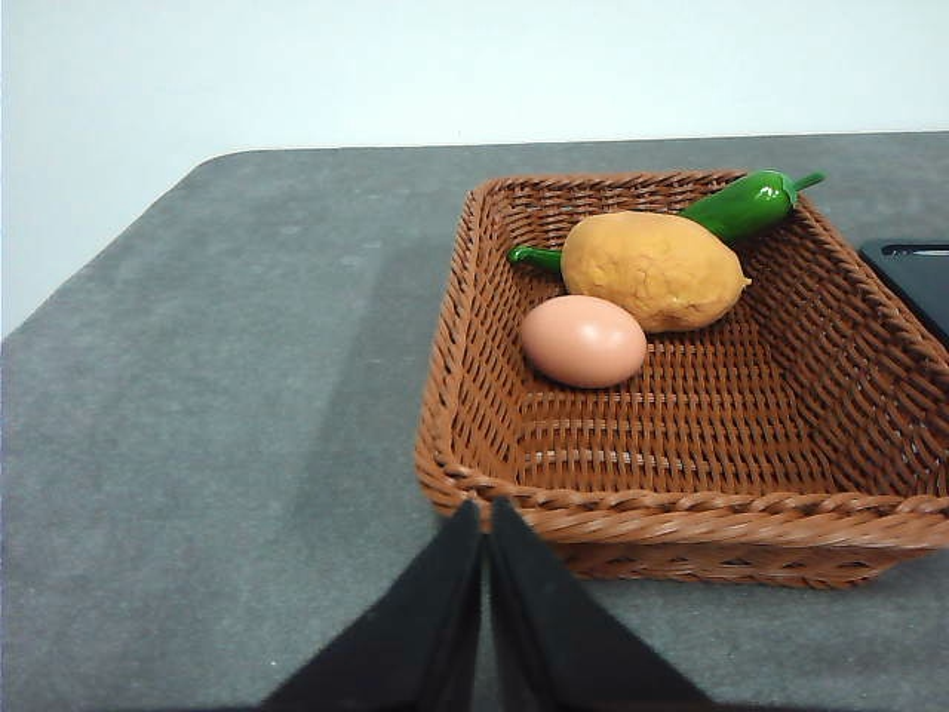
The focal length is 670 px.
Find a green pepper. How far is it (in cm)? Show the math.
Location: (749, 202)
Opposite edges: (743, 176), (767, 225)
Size in pixels = √((767 - 743)² + (225 - 176)²) = 55 px
True size ≈ 3.1 cm
Distance = focal length · true size / size in pixels = 670 · 3.1 / 55 = 37.8 cm
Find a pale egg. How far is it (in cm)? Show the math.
Location: (584, 340)
Opposite edges: (521, 334), (647, 350)
Size in pixels = √((647 - 521)² + (350 - 334)²) = 127 px
True size ≈ 5.9 cm
Distance = focal length · true size / size in pixels = 670 · 5.9 / 127 = 31.1 cm
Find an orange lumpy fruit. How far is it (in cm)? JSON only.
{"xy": [654, 267], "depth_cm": 32.9}
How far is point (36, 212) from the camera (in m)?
0.70
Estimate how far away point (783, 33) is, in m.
0.64
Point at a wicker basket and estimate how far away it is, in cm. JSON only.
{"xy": [490, 432], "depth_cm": 27.0}
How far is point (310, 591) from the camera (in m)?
0.25
